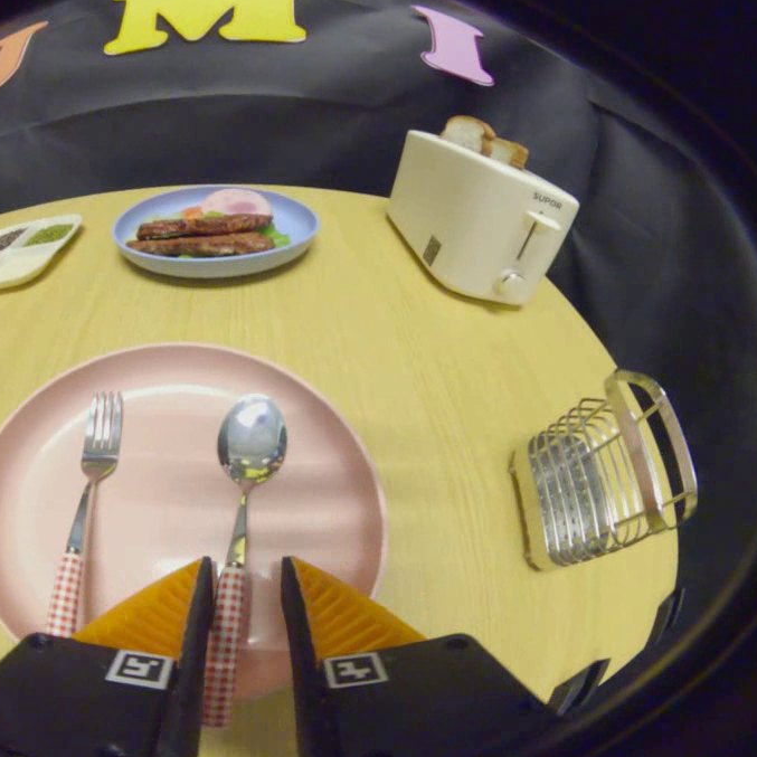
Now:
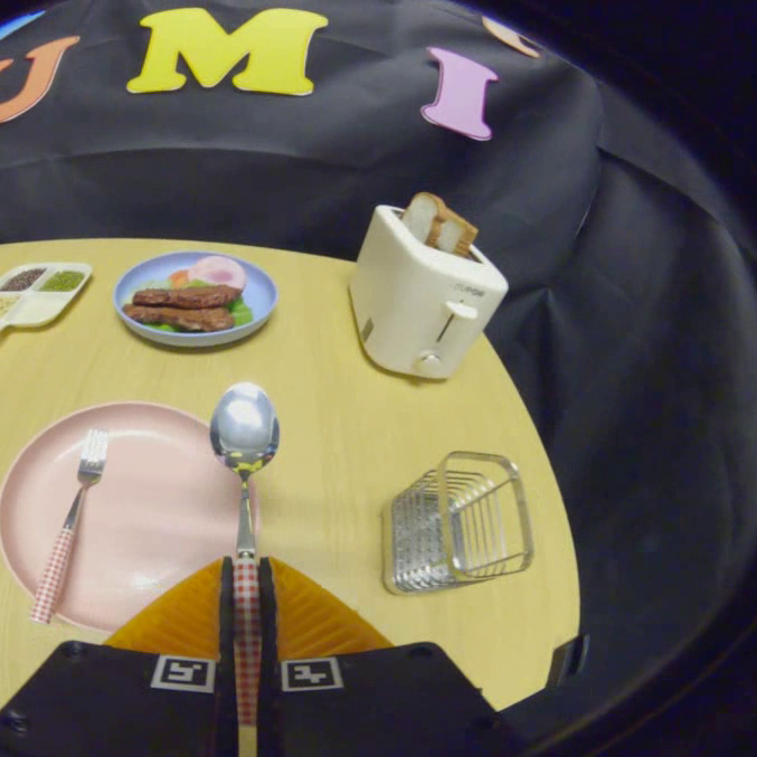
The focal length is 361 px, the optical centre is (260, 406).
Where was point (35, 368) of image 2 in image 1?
[18, 329]
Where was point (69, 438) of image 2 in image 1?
[73, 404]
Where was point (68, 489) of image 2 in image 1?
[71, 485]
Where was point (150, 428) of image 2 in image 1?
[184, 379]
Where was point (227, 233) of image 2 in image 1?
[233, 176]
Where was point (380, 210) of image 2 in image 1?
[414, 134]
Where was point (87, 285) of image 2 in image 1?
[78, 234]
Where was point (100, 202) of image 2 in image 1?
[84, 161]
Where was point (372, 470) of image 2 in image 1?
[485, 412]
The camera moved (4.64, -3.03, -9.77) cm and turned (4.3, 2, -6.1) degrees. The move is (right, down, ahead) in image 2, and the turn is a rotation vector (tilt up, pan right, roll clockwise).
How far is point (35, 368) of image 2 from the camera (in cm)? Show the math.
Same point in image 1: (18, 329)
Lens distortion: too large to triangulate
Depth ≈ 34.7 cm
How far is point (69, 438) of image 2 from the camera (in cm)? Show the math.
Same point in image 1: (73, 404)
Lens distortion: too large to triangulate
Depth ≈ 28.2 cm
